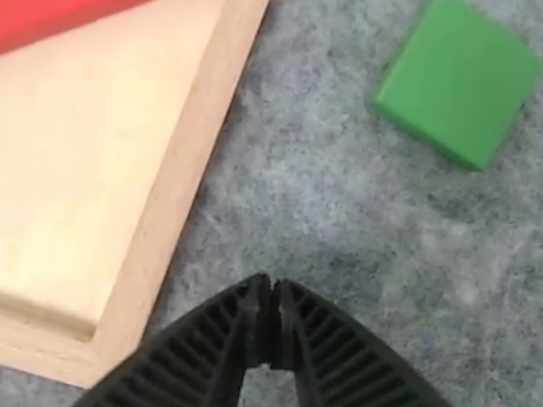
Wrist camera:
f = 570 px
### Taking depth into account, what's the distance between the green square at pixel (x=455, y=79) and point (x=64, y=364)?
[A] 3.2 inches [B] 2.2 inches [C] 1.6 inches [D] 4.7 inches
D

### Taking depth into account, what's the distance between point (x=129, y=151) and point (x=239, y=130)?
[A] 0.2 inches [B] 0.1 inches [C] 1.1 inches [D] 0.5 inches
C

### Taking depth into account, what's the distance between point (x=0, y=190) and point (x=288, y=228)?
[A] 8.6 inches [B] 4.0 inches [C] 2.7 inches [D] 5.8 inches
C

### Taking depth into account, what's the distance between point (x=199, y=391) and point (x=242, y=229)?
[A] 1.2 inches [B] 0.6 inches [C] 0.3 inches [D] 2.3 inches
D

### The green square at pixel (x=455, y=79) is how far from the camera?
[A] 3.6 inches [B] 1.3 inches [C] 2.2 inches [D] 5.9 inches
D

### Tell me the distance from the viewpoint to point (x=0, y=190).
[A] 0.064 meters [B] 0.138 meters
B

